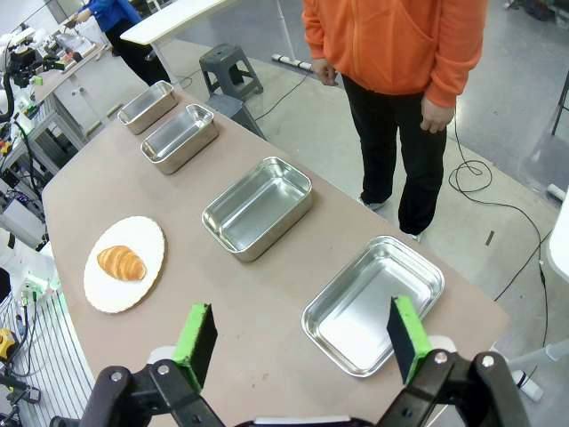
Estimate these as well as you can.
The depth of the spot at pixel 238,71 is 2248 millimeters.
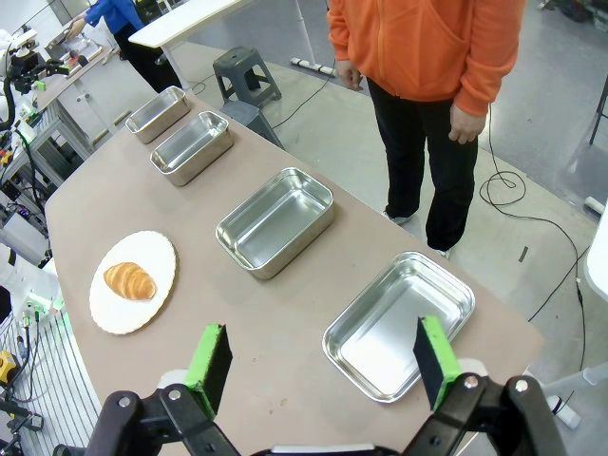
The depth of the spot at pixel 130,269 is 587 millimeters.
